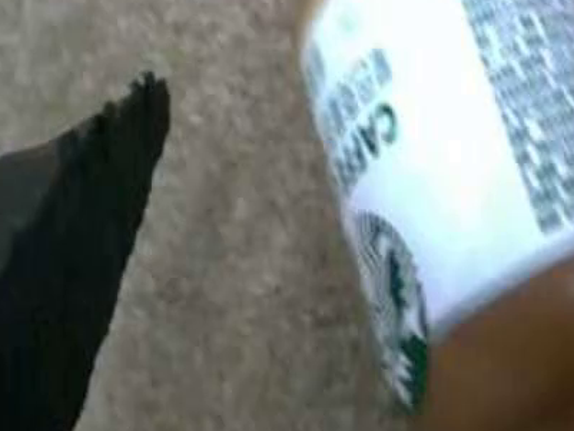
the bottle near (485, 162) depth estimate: 9.9 cm
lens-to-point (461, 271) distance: 9.8 cm
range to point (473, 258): 9.7 cm
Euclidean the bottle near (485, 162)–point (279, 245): 6.7 cm
